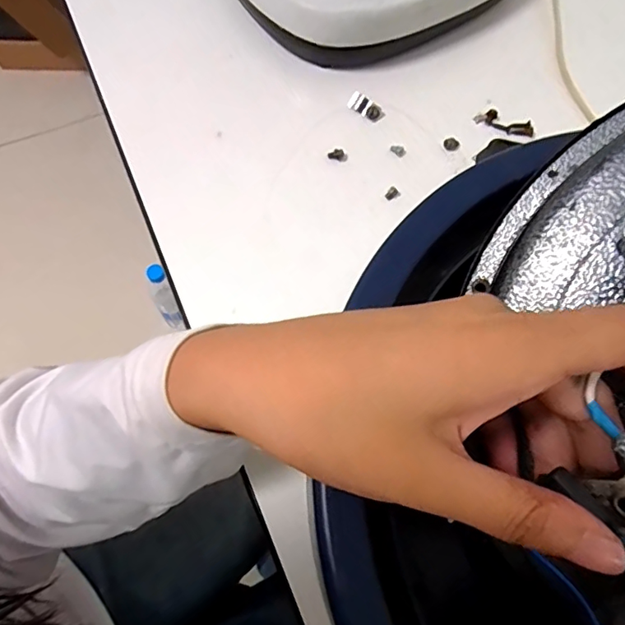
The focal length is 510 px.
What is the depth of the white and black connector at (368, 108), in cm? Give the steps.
Edge pixels: (350, 97), (383, 117)
Real size ~ 2.5 cm
Size in pixels = sqrt((383 - 350)**2 + (117 - 97)**2) = 39 px
Depth = focal length * real size / size in pixels = 510 * 2.5 / 39 = 32.7 cm
